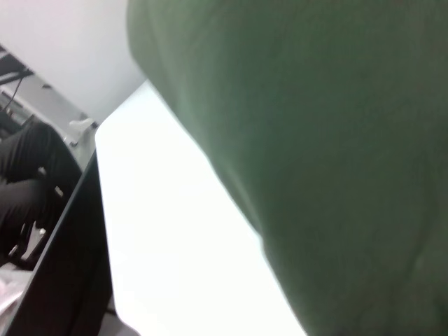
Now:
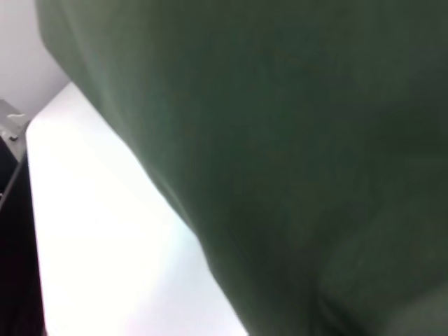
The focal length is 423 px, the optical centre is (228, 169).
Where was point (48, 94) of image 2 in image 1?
[114, 101]
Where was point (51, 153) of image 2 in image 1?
[118, 154]
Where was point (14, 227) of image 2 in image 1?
[82, 222]
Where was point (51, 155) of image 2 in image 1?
[118, 156]
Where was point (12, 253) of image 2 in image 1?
[80, 245]
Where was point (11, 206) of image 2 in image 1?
[80, 202]
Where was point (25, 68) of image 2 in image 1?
[95, 77]
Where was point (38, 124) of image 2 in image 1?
[105, 128]
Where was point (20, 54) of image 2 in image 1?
[91, 64]
